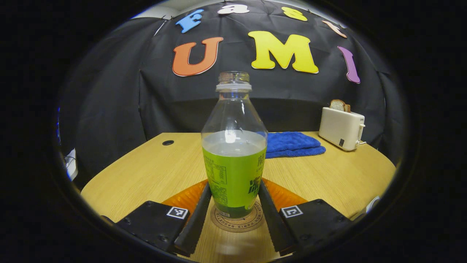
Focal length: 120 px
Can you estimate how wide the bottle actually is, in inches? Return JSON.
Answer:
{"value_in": 2.2}
